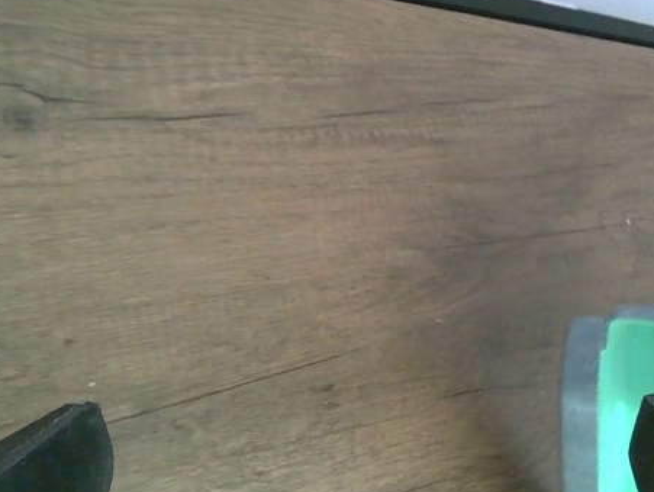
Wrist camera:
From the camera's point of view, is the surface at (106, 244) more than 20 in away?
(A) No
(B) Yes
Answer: (A)
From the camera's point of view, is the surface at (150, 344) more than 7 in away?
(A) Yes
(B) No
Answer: (A)
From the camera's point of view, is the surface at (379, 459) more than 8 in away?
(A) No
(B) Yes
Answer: (B)
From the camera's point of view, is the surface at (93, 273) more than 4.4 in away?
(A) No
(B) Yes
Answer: (B)
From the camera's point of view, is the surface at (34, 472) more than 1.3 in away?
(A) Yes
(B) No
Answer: (A)
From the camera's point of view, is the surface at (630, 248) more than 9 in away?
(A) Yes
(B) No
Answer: (A)
